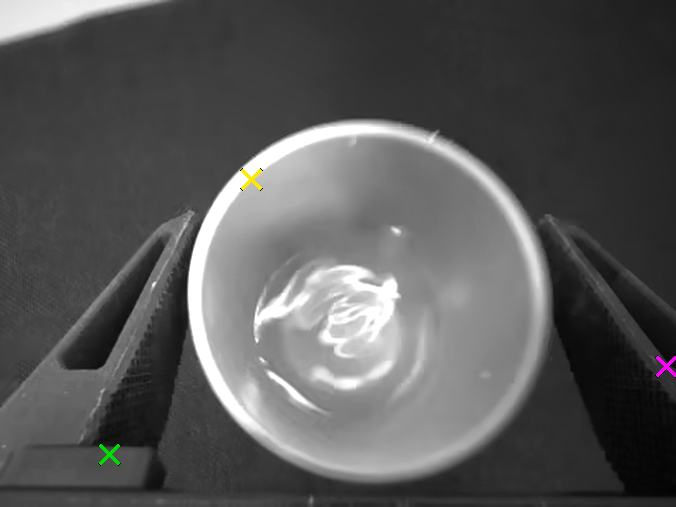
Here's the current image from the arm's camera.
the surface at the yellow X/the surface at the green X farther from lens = the surface at the yellow X
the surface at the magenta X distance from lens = 7.9 centimetres
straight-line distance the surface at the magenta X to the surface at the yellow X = 8.5 centimetres
